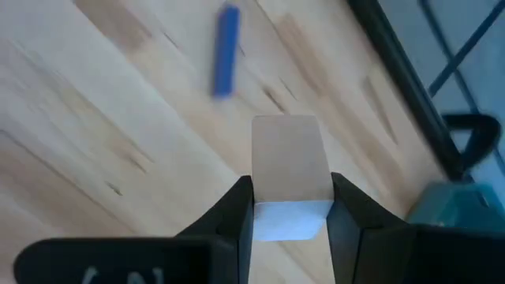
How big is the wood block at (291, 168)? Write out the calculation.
True span ≈ 5.1 cm
Endpoints: (291, 115), (293, 239)
Span in the image = √((293 - 291)² + (239 - 115)²) = 124 px
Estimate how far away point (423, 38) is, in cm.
157.8
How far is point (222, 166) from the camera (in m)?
0.243
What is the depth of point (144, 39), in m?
0.208
